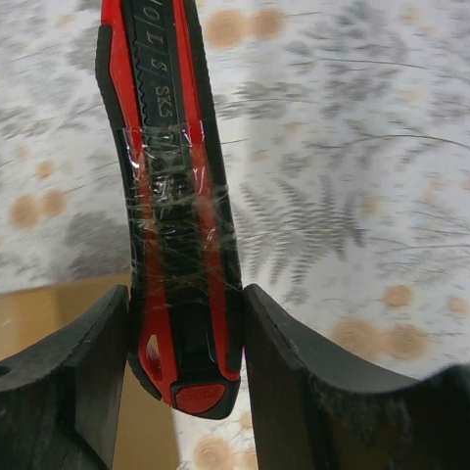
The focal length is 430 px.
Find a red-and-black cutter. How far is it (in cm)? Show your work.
Position in the image: (154, 80)
Edges: (128, 213), (229, 201)
Apparent size = sqrt((229 - 128)^2 + (213 - 201)^2) = 102 px
True size ≈ 3.1 cm
Distance from the camera = focal length * true size / apparent size = 430 * 3.1 / 102 = 13.1 cm
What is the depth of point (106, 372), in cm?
10.3
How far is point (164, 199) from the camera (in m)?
0.129
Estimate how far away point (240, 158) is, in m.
0.400
